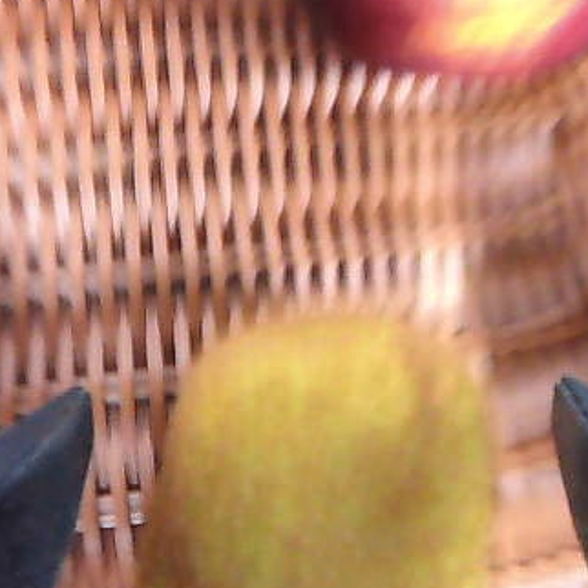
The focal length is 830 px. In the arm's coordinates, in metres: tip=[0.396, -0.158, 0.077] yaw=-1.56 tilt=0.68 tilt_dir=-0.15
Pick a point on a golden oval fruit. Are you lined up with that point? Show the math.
Golden oval fruit: pixel (322, 483)
Spot straight below the gripper: (333, 406)
Offset right in the image ~ -0.003 m
Offset up in the image ~ -0.010 m
Image right, in the arm's axes = (cos(yaw), sin(yaw)) = (cos(-1.56), sin(-1.56)) = (0.011, -1.000)
Image up, in the arm's axes = (-sin(yaw), cos(yaw)) = (1.000, 0.011)
Move = offset right * image right + offset up * image up = -0.003 * (0.011, -1.000) + (-0.010) * (1.000, 0.011) = (-0.010, 0.003) m
Goal = tip + move = (0.396, -0.158) + (-0.010, 0.003) = (0.386, -0.155) m
Length of the move = sqrt((-0.010)**2 + 0.003**2) = 0.010 m
Lined up (within 0.02 m)? 0.010 < 0.02, so yes
